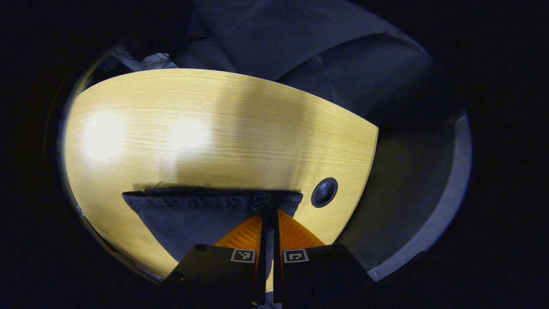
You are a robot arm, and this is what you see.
* **farther from lens, the round dark grommet @ (324, 192) or the pale wooden table @ (240, 125):** The round dark grommet
* **deeper of the jeans @ (193, 214) and the point at (296, 168):** The point at (296, 168)
* **the point at (363, 216) distance to camera:** 25cm
* **the jeans @ (193, 214) ↔ the round dark grommet @ (324, 192) distance:** 19cm
* **the point at (235, 209) z-depth:** 13cm
* **the point at (345, 64) distance from lens:** 27cm
* **range to the point at (321, 86):** 40cm
